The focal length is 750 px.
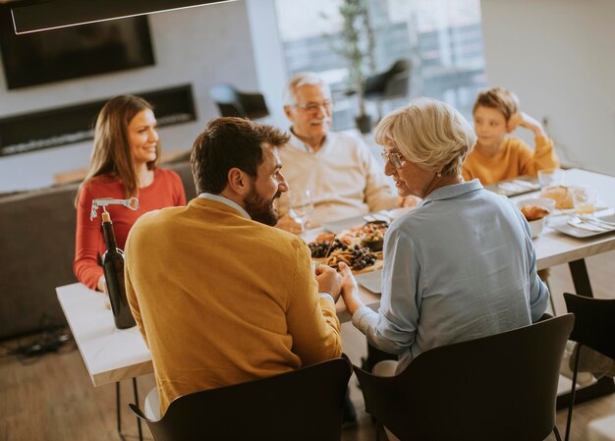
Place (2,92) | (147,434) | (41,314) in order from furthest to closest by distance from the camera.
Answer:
(2,92)
(41,314)
(147,434)

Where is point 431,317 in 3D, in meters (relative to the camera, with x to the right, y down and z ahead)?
(0.30, 0.24, 1.84)

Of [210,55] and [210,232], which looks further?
[210,55]

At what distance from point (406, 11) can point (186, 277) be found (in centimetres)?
766

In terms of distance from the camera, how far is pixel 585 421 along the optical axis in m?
2.73

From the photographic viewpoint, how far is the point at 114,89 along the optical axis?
25.6 ft

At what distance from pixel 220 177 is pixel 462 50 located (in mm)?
7307

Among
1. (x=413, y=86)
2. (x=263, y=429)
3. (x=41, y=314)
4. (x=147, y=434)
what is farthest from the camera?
(x=413, y=86)

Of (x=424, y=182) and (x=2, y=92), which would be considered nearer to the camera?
(x=424, y=182)

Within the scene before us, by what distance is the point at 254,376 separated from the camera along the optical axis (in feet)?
5.56

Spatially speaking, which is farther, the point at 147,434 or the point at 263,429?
the point at 147,434

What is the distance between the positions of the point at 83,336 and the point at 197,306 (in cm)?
66

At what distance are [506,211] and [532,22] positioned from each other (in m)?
4.50

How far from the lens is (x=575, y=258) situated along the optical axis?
91.8 inches

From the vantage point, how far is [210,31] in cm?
788

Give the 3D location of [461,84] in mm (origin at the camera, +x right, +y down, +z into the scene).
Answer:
(1784, -1573, 8742)

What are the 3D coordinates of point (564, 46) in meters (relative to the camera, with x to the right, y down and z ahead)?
(1.92, -1.30, 5.64)

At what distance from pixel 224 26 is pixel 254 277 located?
664 cm

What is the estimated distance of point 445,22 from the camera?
8.59 m

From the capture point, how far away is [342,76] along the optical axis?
897 cm

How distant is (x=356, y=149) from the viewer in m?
3.54

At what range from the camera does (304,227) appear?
110 inches

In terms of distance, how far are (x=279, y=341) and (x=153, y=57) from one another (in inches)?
259
